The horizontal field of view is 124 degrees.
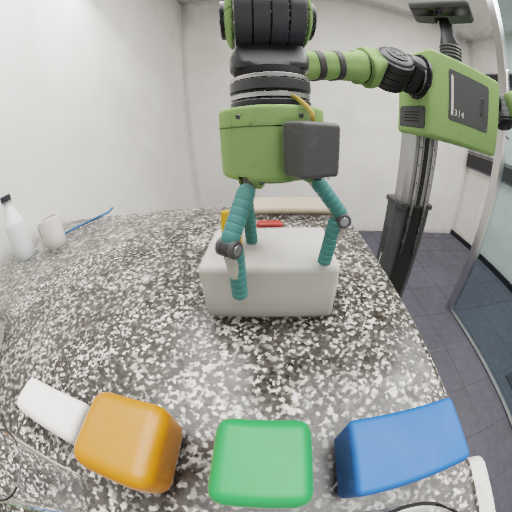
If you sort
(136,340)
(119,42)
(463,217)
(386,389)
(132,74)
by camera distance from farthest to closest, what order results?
1. (463,217)
2. (132,74)
3. (119,42)
4. (136,340)
5. (386,389)

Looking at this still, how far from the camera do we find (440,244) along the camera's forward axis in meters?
2.133

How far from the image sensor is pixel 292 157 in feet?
0.436

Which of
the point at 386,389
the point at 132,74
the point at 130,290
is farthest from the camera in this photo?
the point at 132,74

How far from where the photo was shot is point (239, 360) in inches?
8.81

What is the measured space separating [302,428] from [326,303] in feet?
0.518

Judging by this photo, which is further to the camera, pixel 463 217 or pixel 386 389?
pixel 463 217

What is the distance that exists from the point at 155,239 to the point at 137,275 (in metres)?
0.133

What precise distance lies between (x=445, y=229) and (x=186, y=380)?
3.337 meters

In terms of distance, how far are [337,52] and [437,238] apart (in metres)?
2.811

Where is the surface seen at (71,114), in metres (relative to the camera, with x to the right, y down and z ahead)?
(-0.765, -0.586, 0.640)

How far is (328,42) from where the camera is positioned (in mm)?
1474

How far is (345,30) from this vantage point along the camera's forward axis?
137.4cm

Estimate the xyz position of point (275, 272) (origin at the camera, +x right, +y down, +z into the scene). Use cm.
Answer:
(2.0, 1.7, 23.5)

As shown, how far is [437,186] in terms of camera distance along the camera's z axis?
2088mm

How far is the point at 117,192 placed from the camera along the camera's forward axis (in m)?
1.067

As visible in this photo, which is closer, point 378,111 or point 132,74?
point 132,74

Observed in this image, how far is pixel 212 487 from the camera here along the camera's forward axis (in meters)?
0.082

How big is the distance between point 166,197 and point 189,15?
1895mm

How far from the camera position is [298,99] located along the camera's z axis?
0.129 meters

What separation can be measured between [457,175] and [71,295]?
334.5cm

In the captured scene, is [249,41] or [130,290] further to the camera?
[130,290]

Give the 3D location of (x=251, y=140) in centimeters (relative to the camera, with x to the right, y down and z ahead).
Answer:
(-0.3, -7.6, 14.2)
